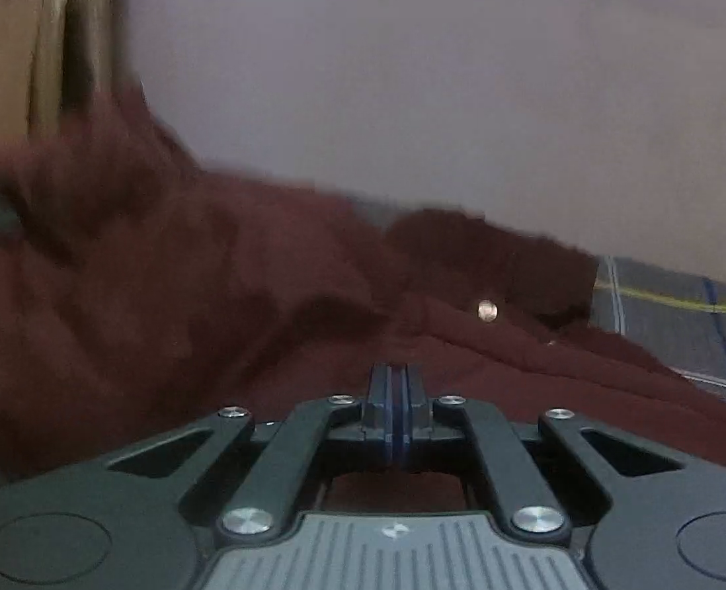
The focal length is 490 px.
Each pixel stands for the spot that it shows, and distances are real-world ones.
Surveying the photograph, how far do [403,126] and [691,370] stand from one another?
0.413m

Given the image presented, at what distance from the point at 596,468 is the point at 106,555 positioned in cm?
6.9

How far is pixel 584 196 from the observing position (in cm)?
49.5

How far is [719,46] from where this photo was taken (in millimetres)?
348

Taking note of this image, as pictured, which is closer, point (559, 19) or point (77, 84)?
point (559, 19)

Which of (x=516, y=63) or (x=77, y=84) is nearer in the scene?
(x=516, y=63)

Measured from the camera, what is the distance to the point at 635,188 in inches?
18.12

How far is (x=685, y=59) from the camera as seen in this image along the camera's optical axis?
374 mm

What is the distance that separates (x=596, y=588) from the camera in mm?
44

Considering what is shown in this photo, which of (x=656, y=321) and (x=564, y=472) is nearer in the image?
(x=564, y=472)

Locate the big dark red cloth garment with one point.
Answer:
[213,294]

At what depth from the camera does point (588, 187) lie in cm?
48.8

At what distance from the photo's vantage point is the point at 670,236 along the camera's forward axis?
1.510 ft

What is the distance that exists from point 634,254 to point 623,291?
0.108m

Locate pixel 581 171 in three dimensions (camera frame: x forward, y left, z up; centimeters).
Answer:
(48.4, -23.3, 13.2)

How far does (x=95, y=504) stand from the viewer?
58mm

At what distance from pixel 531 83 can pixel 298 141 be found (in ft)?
1.046

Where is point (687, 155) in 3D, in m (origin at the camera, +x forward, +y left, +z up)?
(0.415, -0.330, 0.141)
